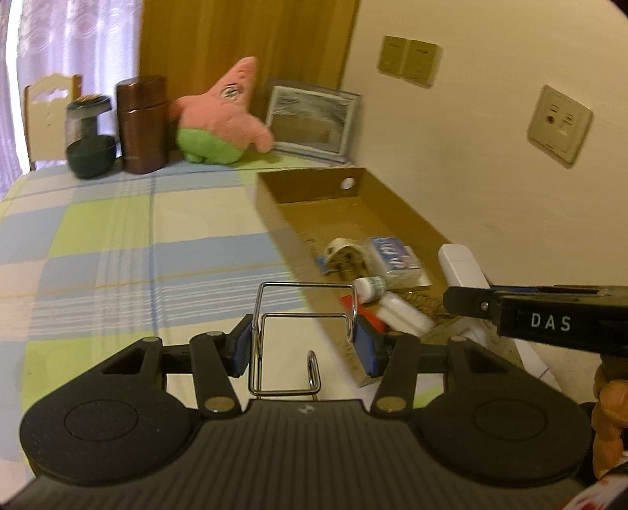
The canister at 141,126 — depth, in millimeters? 464 millimeters
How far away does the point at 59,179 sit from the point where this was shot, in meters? 0.455 meters
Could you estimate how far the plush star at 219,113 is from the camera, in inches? 19.9 inches
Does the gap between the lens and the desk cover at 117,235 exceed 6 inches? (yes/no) yes
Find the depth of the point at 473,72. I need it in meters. 0.351 meters
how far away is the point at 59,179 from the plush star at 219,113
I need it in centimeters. 39.2 centimeters
